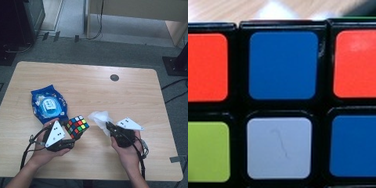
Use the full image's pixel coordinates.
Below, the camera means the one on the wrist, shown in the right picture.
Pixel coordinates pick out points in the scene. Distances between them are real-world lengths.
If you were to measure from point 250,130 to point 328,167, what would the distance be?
22mm

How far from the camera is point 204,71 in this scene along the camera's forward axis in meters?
0.07

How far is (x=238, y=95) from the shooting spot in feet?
0.24

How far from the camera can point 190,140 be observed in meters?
0.07

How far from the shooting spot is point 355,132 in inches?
3.08

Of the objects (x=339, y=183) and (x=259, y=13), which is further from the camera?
(x=259, y=13)

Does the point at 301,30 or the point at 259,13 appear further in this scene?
the point at 259,13

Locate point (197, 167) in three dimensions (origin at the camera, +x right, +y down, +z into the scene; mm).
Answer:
(-22, 19, 75)

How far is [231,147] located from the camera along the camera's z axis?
0.07 m

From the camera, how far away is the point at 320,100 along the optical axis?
0.08 meters

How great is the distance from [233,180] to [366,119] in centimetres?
3.6

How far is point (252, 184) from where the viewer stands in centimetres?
7.7

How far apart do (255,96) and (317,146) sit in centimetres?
2.0

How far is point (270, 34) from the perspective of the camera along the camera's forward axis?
73 millimetres

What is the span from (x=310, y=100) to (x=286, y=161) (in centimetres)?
1.6

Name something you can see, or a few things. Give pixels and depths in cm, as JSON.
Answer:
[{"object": "cube", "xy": [279, 136], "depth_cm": 7.6}]

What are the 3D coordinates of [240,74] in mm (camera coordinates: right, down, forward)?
(-10, -5, 73)
